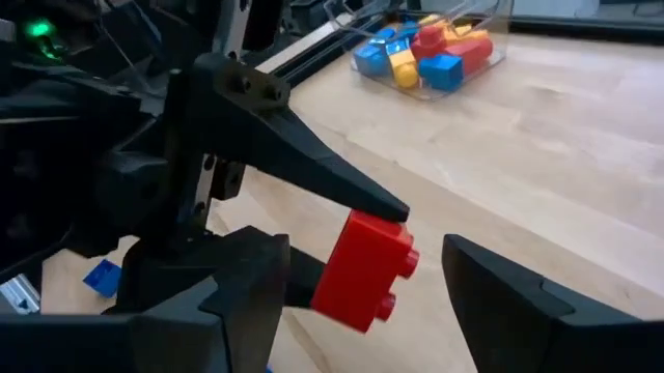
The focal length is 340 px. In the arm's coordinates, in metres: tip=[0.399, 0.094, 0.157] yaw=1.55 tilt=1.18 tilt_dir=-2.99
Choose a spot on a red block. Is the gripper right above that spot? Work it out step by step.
Red block: at (375, 257)
Where the gripper would land: (366, 245)
Gap right in the image ≈ 0.003 m
Gap up in the image ≈ -0.006 m
Image right, in the arm's axes = (cos(yaw), sin(yaw)) = (cos(1.55), sin(1.55)) = (0.021, 1.000)
Image up, in the arm's axes = (-sin(yaw), cos(yaw)) = (-1.000, 0.021)
Move = gap right · image right + gap up · image up = 0.003 · (0.021, 1.000) + (-0.006) · (-1.000, 0.021) = (0.006, 0.003) m
Goal = tip + move = (0.399, 0.094) + (0.006, 0.003) = (0.405, 0.097) m
Distance to move = √(0.006² + 0.003²) = 0.007 m
Lined up (within 0.02 m)? 0.007 < 0.02, so yes
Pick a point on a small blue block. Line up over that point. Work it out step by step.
Small blue block: at (102, 279)
Where the gripper would land: (366, 245)
Gap right in the image ≈ -0.349 m
Gap up in the image ≈ 0.129 m (measured parallel to the ground, though from here the point appears below the landing spot)
Image right, in the arm's axes = (cos(yaw), sin(yaw)) = (cos(1.55), sin(1.55)) = (0.021, 1.000)
Image up, in the arm's axes = (-sin(yaw), cos(yaw)) = (-1.000, 0.021)
Move = gap right · image right + gap up · image up = -0.349 · (0.021, 1.000) + 0.129 · (-1.000, 0.021) = (-0.136, -0.346) m
Goal = tip + move = (0.399, 0.094) + (-0.136, -0.346) = (0.263, -0.252) m
Distance to move = √((-0.136)² + (-0.346)²) = 0.372 m
Already lined up (within 0.02 m)? 0.372 ≥ 0.02, so no
